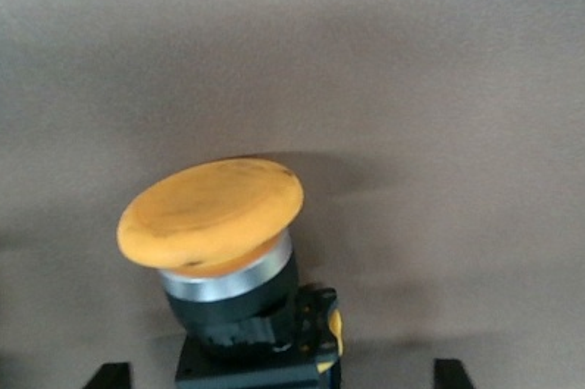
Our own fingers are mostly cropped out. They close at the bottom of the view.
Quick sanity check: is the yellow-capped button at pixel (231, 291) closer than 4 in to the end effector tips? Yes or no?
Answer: Yes.
